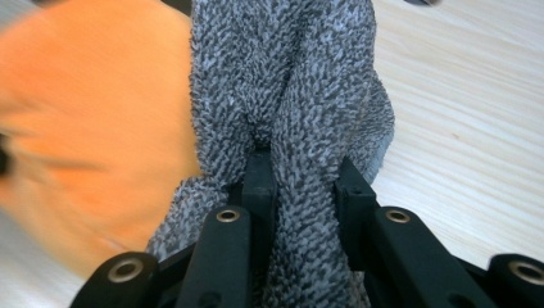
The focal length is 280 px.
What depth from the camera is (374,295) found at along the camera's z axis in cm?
6.6

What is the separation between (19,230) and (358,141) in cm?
19.9

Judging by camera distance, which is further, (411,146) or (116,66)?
(411,146)

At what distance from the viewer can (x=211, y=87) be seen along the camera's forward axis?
79 millimetres

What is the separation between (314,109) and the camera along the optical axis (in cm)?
7.6

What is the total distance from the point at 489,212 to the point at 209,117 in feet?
0.623

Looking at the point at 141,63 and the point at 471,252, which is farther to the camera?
the point at 471,252

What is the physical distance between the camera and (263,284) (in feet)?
0.247

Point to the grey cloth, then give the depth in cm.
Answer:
(282, 77), 8.2 cm

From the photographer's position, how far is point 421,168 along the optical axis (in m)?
0.191

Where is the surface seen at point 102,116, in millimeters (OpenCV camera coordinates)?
(-52, -12, 86)

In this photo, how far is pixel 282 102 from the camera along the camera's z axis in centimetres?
8.1

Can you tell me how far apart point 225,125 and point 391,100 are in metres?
0.181

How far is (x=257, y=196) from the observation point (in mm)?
71

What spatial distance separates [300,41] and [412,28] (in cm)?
23.9

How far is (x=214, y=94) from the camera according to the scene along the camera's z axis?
79 millimetres

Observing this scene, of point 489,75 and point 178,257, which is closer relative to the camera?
point 178,257

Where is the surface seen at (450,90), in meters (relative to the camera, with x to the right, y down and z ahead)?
(0.147, -0.052, 0.227)
